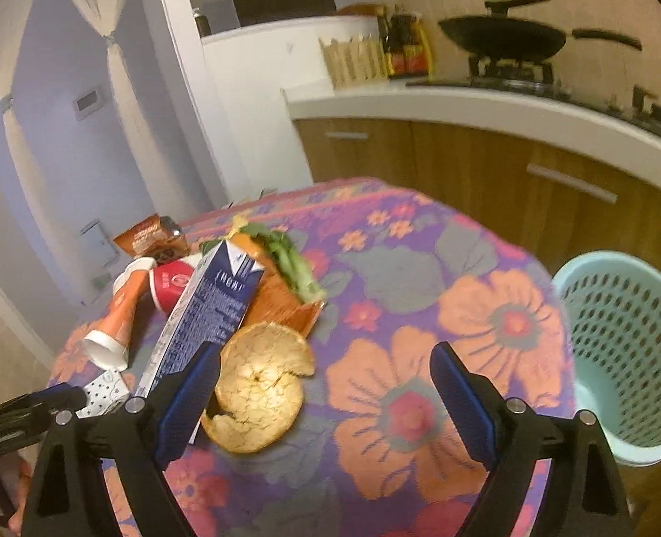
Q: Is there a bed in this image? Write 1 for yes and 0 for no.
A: 0
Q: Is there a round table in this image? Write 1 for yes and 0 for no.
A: 1
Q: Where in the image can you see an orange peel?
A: (260, 388)
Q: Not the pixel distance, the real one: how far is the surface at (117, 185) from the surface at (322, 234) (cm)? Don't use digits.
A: two hundred one centimetres
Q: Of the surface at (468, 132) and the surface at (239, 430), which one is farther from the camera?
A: the surface at (468, 132)
